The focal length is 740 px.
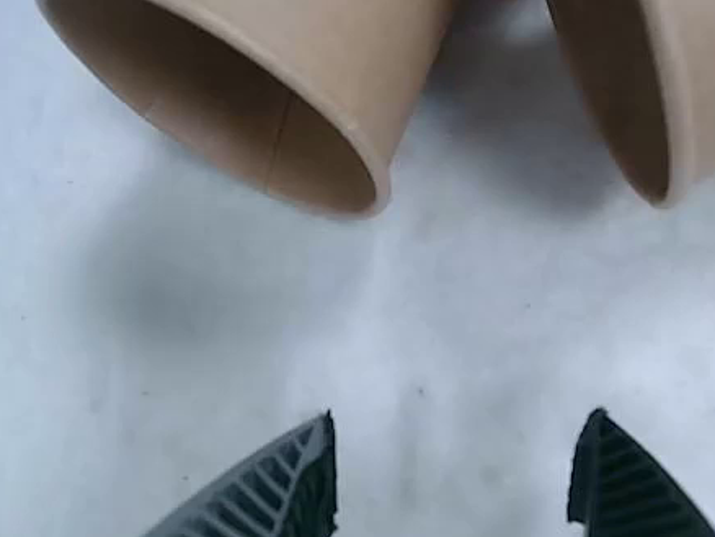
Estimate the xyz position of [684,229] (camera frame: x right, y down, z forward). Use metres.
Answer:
(0.065, -0.008, 0.145)

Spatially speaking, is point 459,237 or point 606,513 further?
point 459,237

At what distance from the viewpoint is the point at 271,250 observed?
0.587 ft

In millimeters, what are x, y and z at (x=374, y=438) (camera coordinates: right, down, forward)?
(4, 36, 157)

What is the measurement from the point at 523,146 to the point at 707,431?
0.070 meters

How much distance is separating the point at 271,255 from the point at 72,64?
0.094m

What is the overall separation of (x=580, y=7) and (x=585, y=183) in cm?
3.5

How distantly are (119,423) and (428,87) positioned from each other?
4.34 inches

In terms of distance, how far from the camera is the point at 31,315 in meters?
0.201

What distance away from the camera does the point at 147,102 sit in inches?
6.30

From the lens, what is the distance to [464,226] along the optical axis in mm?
162

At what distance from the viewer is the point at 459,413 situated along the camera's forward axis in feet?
0.497

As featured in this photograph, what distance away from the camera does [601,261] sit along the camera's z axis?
0.149 metres

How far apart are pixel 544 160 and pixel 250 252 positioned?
7.3 cm

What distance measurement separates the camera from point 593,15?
0.469 ft

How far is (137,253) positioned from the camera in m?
0.193

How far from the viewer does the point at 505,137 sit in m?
0.165

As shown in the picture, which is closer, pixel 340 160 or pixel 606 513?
pixel 606 513

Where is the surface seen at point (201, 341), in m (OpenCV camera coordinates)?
(-0.038, 0.018, 0.179)

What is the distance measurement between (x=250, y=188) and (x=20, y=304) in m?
0.074

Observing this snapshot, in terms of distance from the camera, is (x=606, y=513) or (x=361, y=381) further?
(x=361, y=381)
